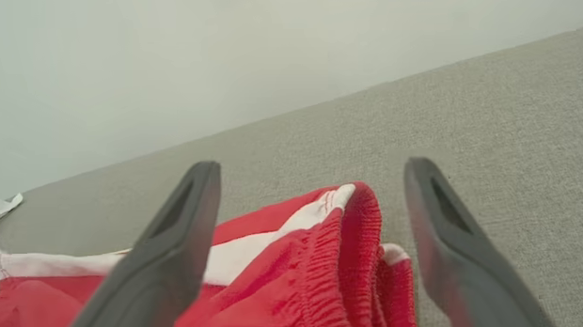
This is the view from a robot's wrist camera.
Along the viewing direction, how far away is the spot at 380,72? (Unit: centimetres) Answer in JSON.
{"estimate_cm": 63.0}
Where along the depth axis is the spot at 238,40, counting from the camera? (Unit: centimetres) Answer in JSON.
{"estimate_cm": 65.3}
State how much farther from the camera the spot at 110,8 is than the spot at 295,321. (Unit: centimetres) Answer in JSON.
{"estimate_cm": 49.2}
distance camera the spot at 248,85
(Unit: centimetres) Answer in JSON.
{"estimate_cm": 68.6}
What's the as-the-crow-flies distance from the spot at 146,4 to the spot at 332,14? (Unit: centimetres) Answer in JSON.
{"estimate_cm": 26.2}
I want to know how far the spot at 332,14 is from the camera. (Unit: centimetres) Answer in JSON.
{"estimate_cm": 60.5}
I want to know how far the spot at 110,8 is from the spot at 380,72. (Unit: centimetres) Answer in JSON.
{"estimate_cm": 39.5}
